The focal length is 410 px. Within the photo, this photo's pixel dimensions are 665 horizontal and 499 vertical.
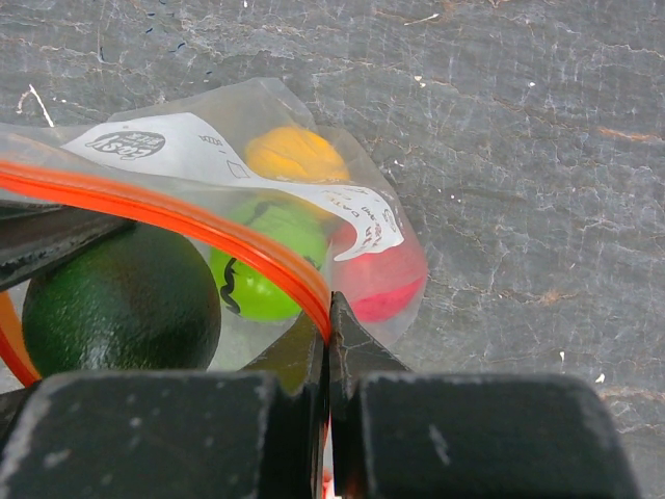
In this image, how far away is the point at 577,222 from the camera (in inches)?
15.08

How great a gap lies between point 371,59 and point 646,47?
0.274m

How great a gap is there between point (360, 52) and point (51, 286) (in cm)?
31.7

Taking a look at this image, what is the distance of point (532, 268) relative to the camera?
37.8 cm

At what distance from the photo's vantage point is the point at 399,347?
362 millimetres

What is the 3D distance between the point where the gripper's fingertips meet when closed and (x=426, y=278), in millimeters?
231

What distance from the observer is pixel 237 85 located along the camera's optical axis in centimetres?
34.1

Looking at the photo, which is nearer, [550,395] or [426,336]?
[550,395]

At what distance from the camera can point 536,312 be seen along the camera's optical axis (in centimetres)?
37.9

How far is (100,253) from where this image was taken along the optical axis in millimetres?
126

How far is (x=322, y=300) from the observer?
0.124m

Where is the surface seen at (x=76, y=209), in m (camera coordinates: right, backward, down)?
(-0.080, -0.126, -0.013)

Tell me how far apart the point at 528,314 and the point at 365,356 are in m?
0.341

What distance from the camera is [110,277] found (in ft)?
0.407

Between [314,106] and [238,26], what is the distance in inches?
3.63

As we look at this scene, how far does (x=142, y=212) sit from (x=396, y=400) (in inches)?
3.67

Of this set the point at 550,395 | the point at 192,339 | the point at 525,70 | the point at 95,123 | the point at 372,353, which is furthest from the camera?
the point at 525,70

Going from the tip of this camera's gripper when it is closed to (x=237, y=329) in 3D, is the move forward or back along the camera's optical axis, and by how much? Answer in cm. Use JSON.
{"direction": "forward", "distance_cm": 19.4}

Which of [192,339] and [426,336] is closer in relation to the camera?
[192,339]

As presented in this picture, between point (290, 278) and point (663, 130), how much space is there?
0.454m

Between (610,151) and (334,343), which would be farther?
(610,151)

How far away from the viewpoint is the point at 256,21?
0.344 meters

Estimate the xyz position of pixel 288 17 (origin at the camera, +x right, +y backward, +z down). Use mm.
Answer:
(-38, -347, -201)

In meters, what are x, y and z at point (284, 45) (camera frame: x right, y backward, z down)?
(-0.041, -0.347, -0.177)

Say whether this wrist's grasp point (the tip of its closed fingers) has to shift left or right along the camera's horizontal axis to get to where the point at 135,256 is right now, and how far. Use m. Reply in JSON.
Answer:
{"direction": "left", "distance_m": 0.062}

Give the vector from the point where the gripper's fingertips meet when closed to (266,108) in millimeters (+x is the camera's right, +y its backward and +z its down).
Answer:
(-54, -193, -137)

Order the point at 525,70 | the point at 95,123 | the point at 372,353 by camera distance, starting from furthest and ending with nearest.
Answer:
the point at 525,70 > the point at 95,123 > the point at 372,353
